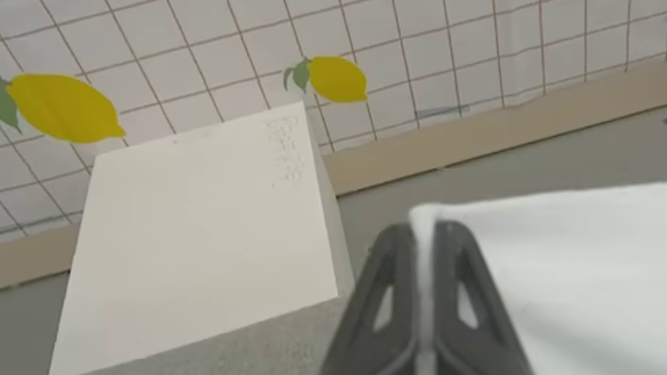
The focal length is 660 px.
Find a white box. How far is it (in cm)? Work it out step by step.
Position in the image: (196, 250)
Edges: (71, 272), (333, 190)
Size in pixels = sqrt((333 - 71)**2 + (272 - 190)**2) = 275 px
Physical size ~ 23.1 cm
Depth = focal length * physical size / size in pixels = 660 * 23.1 / 275 = 55.4 cm
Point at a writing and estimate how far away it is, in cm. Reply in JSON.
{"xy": [287, 146], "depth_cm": 62.8}
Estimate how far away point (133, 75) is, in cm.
61.6
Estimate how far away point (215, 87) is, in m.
0.64
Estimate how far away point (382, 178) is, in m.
0.77
